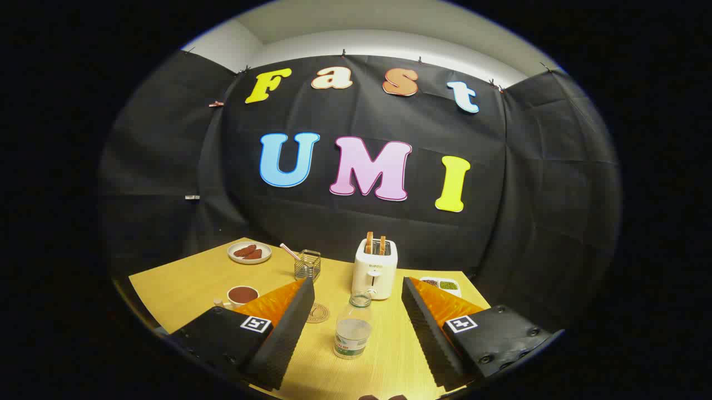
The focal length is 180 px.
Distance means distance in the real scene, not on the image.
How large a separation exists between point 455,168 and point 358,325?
0.846 meters

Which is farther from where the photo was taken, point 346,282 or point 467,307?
point 346,282

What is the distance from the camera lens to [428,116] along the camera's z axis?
2.529 feet

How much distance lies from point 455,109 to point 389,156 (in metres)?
0.522

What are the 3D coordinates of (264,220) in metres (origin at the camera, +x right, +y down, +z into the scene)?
(-0.506, 0.078, 0.865)

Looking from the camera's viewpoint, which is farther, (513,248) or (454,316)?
(513,248)

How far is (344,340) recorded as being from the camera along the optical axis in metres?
0.209

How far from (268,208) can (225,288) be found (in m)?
0.544

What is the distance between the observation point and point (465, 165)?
0.781 meters

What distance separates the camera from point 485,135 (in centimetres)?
75.8

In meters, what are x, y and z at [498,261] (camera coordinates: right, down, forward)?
(0.758, 0.342, 0.751)

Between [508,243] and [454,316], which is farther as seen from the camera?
[508,243]

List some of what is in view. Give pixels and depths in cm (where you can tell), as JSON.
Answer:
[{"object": "round cork coaster", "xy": [319, 313], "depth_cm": 38.8}, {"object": "wooden table", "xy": [183, 283]}, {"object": "white toaster", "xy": [375, 269], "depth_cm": 46.4}, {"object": "wire basket", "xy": [307, 265]}, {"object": "white cup", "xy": [241, 295], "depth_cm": 30.4}, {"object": "small white tray", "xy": [442, 285]}]

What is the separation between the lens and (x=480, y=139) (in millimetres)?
763

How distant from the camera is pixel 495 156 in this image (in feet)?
2.510

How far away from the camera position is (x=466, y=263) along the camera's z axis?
32.35 inches

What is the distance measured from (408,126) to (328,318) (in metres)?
0.922

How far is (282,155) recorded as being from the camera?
32.47 inches
